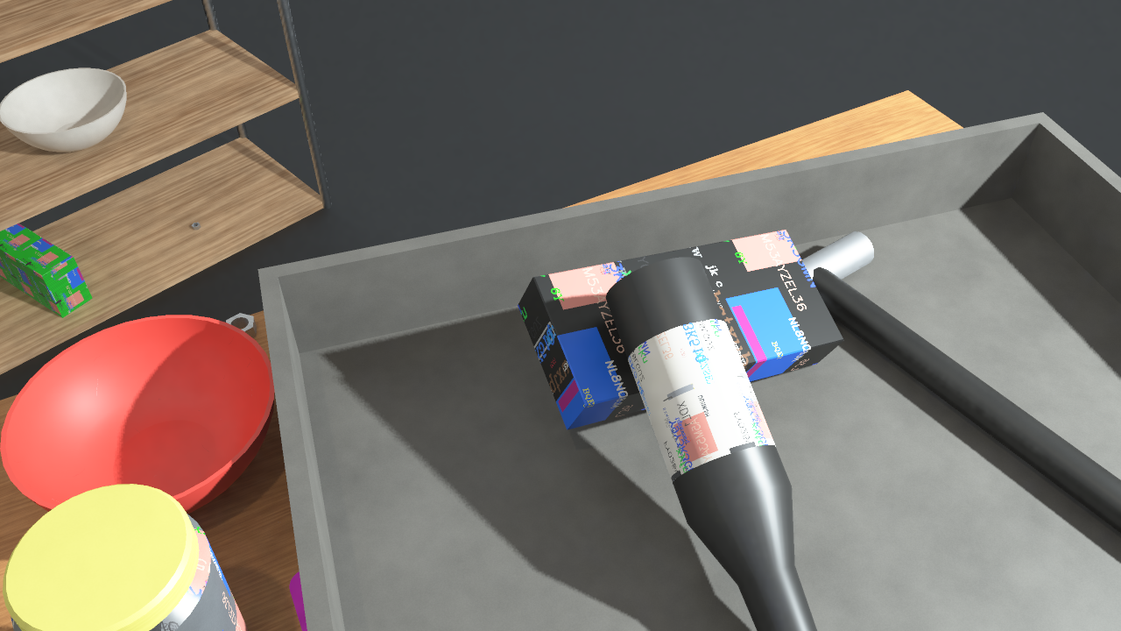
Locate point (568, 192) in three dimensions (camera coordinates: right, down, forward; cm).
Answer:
(1.5, -22.4, 184.8)

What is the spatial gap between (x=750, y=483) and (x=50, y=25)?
1230 mm

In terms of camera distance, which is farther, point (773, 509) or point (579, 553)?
point (579, 553)

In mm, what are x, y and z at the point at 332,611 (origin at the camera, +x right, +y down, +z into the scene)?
(-113, 146, 500)

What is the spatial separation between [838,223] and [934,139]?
0.304 ft

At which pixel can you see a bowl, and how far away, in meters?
(142, 412), 0.669 meters

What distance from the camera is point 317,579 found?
1.639ft

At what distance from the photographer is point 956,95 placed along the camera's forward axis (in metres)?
2.06

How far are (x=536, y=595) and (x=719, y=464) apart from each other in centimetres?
13.3

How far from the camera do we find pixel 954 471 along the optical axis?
63.0cm

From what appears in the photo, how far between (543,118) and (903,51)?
2.669 feet

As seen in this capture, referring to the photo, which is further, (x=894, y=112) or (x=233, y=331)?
(x=894, y=112)

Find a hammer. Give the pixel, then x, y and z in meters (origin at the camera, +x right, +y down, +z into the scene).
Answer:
(959,382), at (0.256, 0.043, 0.652)

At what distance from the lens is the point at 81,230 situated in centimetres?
176.5

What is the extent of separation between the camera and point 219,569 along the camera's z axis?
470 mm

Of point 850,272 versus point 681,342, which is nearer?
point 681,342

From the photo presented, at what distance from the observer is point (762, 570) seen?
523 mm

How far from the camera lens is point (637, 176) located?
188.0cm

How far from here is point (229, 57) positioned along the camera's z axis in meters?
1.74
